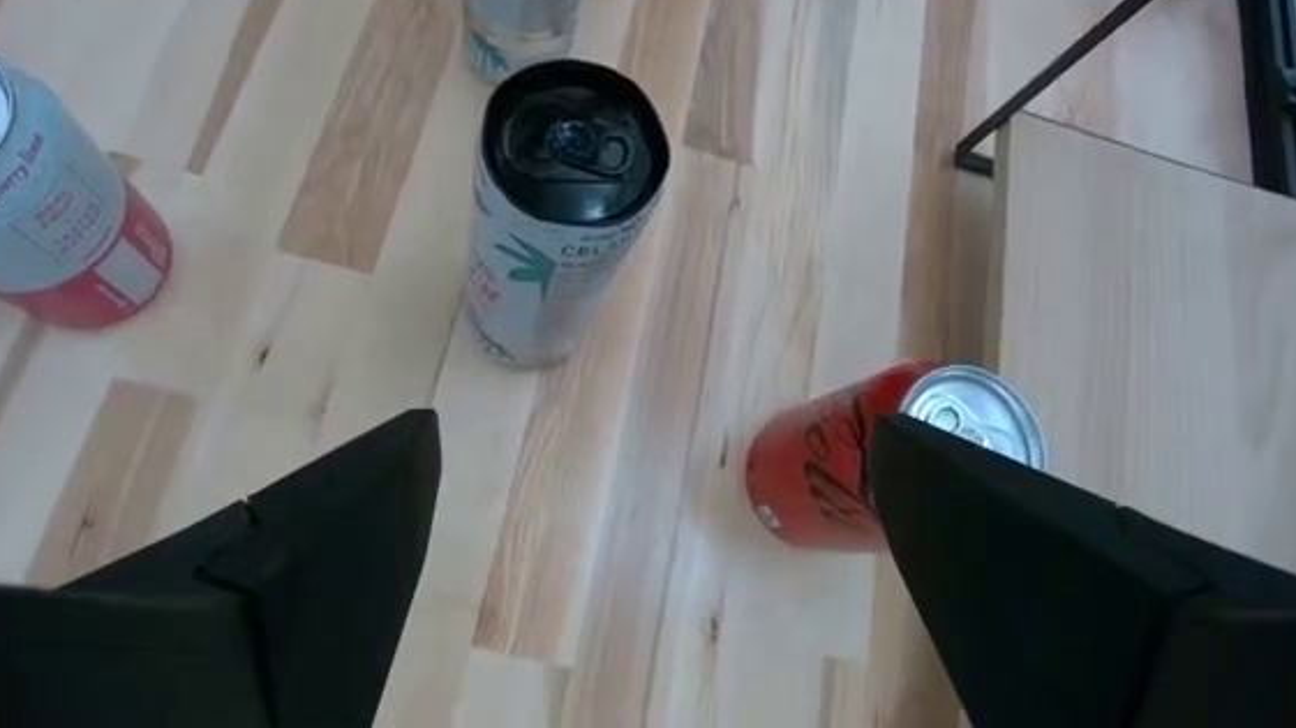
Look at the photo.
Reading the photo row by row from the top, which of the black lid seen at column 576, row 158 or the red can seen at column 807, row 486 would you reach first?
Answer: The black lid.
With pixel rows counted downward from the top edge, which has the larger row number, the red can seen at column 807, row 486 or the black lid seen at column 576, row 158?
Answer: The red can.
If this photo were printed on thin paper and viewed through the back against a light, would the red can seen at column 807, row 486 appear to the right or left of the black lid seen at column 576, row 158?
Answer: Left.
